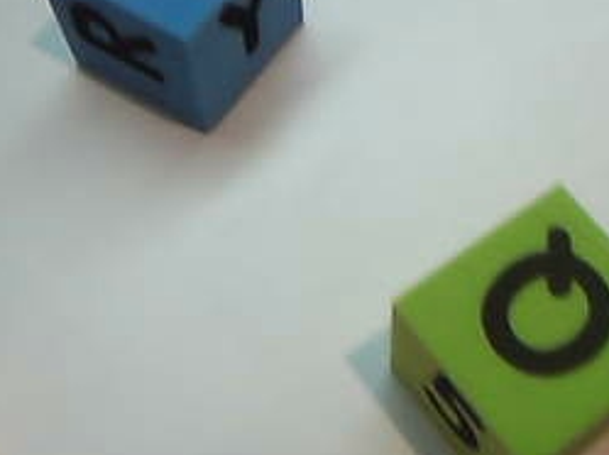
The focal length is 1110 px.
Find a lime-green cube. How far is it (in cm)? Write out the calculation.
Pixel: (541, 333)
Endpoints: (460, 255), (606, 427)
Apparent size = sqrt((606 - 460)^2 + (427 - 255)^2) = 226 px
True size: about 5.0 cm
Distance from the camera = focal length * true size / apparent size = 1110 * 5.0 / 226 = 24.6 cm
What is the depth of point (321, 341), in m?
0.30
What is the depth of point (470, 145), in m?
0.33
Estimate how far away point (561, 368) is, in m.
0.25
